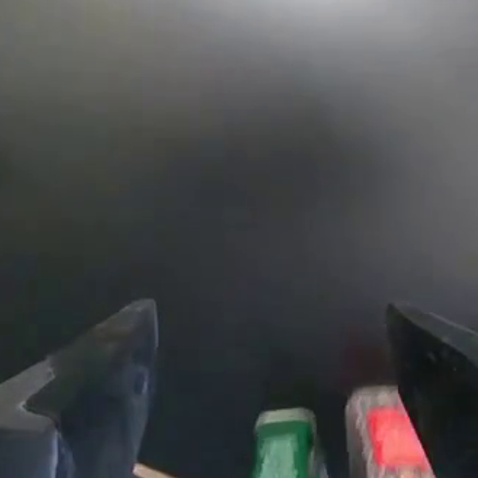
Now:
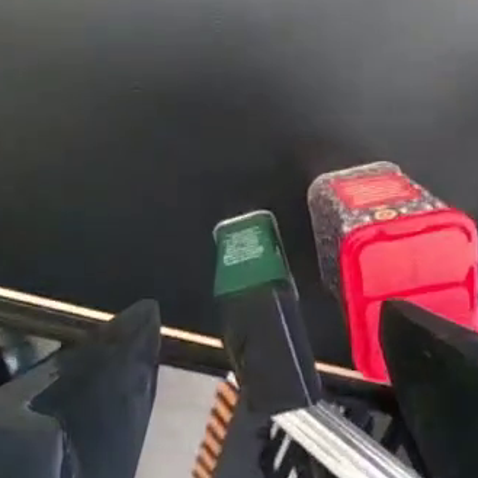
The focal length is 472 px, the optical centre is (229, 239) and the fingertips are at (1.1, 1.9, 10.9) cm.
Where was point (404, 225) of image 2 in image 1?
out of view
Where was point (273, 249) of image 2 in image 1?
[307, 471]
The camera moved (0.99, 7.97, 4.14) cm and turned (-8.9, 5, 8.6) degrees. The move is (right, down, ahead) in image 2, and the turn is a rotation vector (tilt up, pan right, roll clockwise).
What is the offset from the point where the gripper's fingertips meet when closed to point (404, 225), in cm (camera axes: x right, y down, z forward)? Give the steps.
In image 1: out of view, so can't triangulate
Estimated depth ≈ 16.4 cm
Right of the camera = (x - centre x) · depth / focal length = (404 - 229) · 16.4 / 472 = 6.1 cm
Down from the camera = (y - centre y) · depth / focal length = (225 - 239) · 16.4 / 472 = -0.5 cm
Offset = (right, down, depth) - fingertips = (6.1, -0.5, 16.4) - (1.1, 1.9, 10.9) = (5.0, -2.4, 5.5) cm
Between the fingers? no
